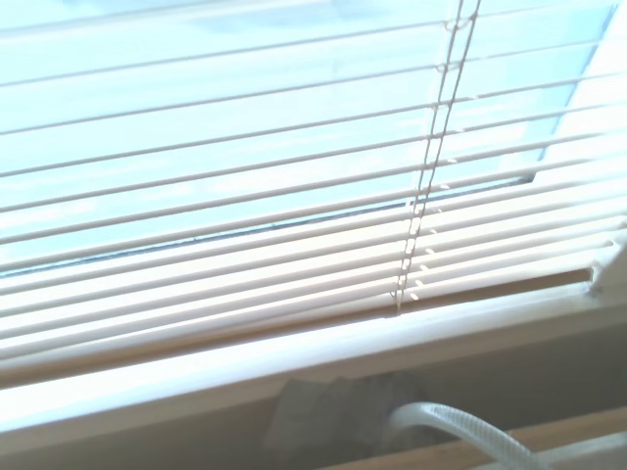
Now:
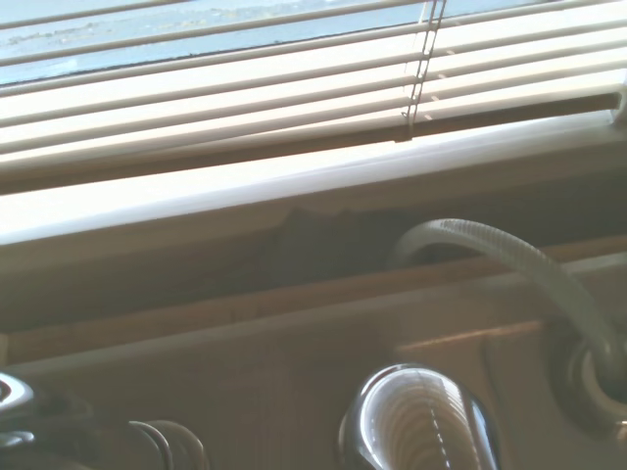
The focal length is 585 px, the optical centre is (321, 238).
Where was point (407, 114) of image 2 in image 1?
[395, 294]
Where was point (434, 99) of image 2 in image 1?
[418, 282]
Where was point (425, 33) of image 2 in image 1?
[404, 234]
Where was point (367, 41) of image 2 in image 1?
[353, 243]
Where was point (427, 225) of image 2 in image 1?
[418, 407]
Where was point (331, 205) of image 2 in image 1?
[327, 377]
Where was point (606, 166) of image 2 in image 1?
[588, 331]
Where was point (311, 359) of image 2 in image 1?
out of view
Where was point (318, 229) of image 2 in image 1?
[315, 400]
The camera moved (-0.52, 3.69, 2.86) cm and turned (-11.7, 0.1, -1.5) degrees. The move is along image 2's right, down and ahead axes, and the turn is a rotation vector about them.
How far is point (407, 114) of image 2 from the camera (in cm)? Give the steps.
Same point in image 1: (395, 294)
Lens distortion: small
Corrected for the turn = (395, 294) rotated by (11.7, -0.1, 1.5) degrees = (394, 176)
Disparity in y = 176 - 114 = 62 px
Pixels from centre = 176 - 238 = -62 px
Depth = (focal length * move down - pixels from centre * move ahead) / disparity = (585 * 3.69 - (-62) * 2.86) / 62 = (2158.65 - (-177.32)) / 62 = 2335.97 / 62 = 37.7 cm
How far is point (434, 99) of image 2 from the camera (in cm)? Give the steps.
Same point in image 1: (418, 282)
Lens distortion: small
Corrected for the turn = (418, 282) rotated by (11.7, -0.1, 1.5) degrees = (418, 165)
Disparity in y = 165 - 99 = 66 px
Pixels from centre = 165 - 238 = -73 px
Depth = (focal length * move down - pixels from centre * move ahead) / disparity = (585 * 3.69 - (-73) * 2.86) / 66 = (2158.65 - (-208.78)) / 66 = 2367.43 / 66 = 35.9 cm
